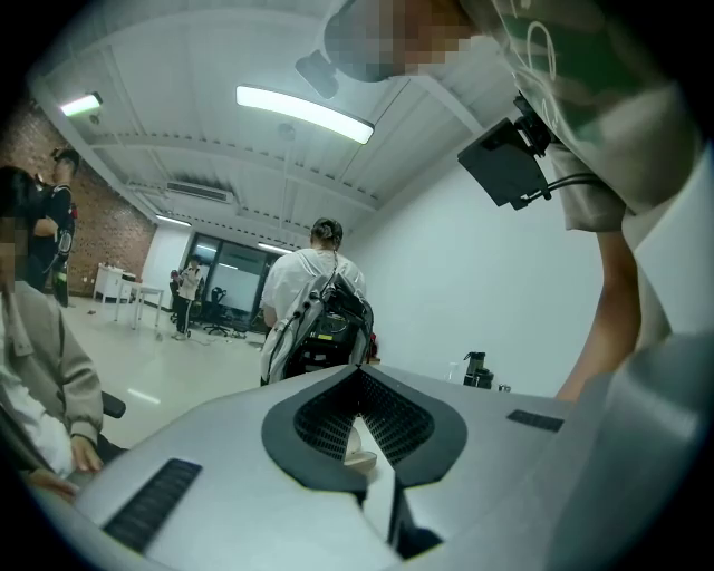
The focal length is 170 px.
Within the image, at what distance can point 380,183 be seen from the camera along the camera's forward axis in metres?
1.923

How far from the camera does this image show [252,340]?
112.46 inches

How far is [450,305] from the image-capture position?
1.054m

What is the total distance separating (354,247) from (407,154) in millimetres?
1564

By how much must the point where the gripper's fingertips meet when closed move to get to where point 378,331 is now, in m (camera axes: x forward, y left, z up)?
(1.547, -0.225, -0.443)

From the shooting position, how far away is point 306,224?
2.987 metres

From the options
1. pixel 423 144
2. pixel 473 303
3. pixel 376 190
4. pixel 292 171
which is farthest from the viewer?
pixel 376 190

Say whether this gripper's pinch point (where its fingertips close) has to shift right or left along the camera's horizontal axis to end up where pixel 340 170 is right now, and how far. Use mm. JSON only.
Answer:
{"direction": "left", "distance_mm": 183}

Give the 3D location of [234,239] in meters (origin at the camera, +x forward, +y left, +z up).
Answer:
(3.102, 2.571, 0.928)

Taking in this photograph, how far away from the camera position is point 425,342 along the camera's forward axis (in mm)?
1150

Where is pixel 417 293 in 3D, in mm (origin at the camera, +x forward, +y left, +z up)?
(1332, -507, -92)

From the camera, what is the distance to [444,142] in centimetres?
121.7

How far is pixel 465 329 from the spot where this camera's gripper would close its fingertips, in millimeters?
1074

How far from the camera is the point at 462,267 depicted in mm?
1026

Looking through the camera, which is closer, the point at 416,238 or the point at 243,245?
the point at 416,238

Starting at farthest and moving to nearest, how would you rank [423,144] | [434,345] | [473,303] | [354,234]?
[354,234]
[423,144]
[434,345]
[473,303]

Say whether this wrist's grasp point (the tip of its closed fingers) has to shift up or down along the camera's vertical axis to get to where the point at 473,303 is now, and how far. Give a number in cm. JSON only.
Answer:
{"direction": "down", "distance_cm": 7.7}

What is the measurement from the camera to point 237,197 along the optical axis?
7.331ft

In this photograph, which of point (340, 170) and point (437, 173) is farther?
point (340, 170)

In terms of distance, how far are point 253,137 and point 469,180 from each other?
2.129 metres

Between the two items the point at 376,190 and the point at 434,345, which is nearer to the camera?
the point at 434,345

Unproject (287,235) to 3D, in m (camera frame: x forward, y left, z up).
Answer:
(3.233, 1.387, 0.952)

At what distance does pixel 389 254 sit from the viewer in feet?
5.892

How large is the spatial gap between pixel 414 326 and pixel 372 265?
1.006 meters

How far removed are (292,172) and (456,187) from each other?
1.739 m

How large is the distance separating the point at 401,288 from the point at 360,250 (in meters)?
1.120

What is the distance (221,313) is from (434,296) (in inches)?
154.61
